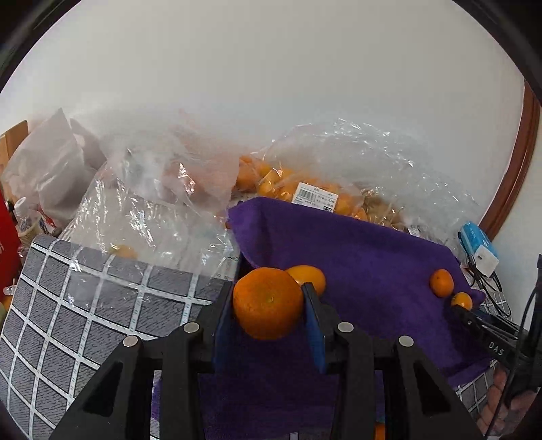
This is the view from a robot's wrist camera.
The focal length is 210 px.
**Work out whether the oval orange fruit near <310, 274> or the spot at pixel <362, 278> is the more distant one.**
the spot at pixel <362, 278>

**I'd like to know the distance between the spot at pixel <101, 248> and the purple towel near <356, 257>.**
28 centimetres

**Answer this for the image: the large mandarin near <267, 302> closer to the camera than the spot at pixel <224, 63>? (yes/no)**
yes

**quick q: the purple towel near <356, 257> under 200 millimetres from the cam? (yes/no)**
no

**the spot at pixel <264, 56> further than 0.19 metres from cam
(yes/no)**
yes

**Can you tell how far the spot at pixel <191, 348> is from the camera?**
7 centimetres

